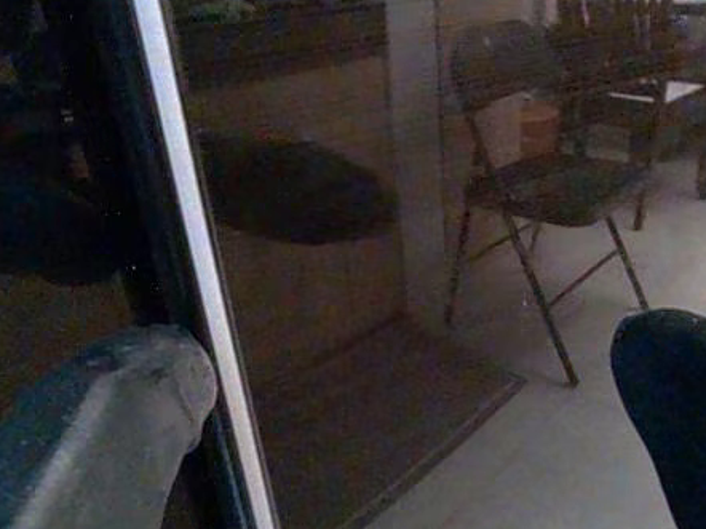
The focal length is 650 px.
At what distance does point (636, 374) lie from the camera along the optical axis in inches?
3.56

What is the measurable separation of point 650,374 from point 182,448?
66mm

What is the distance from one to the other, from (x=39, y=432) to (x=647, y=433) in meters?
0.077

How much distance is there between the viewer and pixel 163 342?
9.2 cm

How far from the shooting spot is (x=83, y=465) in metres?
0.067

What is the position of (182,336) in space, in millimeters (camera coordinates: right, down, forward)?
(-25, 11, 98)

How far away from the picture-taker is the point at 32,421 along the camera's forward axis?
7.1 cm

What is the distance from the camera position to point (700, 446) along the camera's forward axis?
7.3 cm

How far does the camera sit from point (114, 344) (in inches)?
3.50

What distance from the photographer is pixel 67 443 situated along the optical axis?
68mm

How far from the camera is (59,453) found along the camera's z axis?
0.067m

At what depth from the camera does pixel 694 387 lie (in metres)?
0.077

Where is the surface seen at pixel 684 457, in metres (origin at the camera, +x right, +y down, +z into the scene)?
(0.041, 0.024, 0.077)

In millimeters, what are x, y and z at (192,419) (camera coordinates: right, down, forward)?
(-23, 23, 96)
